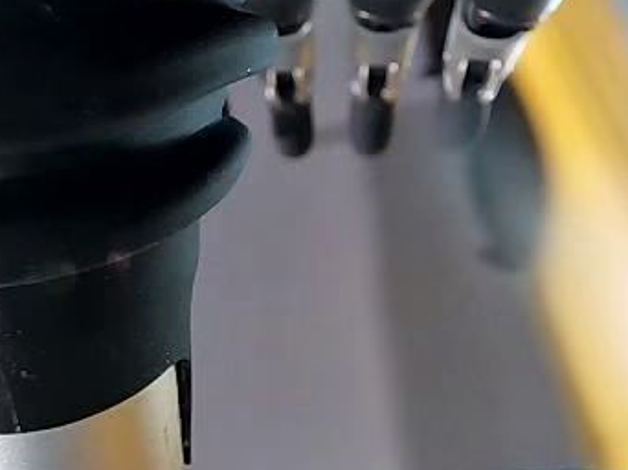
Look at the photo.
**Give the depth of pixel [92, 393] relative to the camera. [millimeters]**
Maybe 70 mm.

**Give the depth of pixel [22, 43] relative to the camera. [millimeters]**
Maybe 47 mm.

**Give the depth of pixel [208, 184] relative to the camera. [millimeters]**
Maybe 64 mm.

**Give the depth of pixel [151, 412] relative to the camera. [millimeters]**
Maybe 77 mm.

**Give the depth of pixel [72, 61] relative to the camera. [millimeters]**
Maybe 48 mm.

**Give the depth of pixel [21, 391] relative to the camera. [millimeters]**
Maybe 67 mm.

